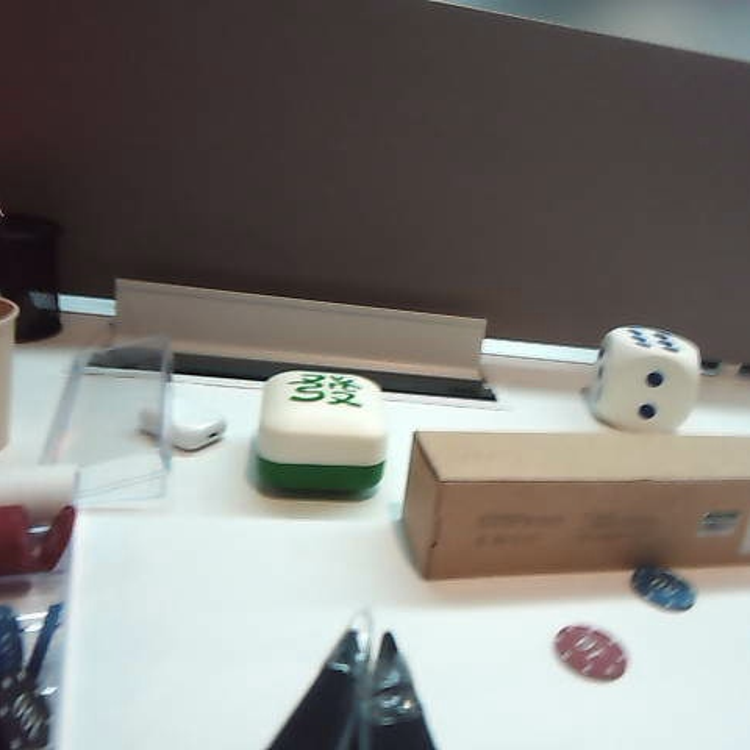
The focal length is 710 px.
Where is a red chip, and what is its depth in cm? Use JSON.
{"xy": [583, 647], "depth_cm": 38.0}
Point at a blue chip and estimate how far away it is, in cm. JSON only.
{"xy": [669, 592], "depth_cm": 43.6}
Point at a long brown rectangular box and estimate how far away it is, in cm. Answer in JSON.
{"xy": [500, 503], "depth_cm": 40.9}
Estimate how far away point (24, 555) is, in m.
0.347
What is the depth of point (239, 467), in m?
0.502
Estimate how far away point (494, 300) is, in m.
0.777
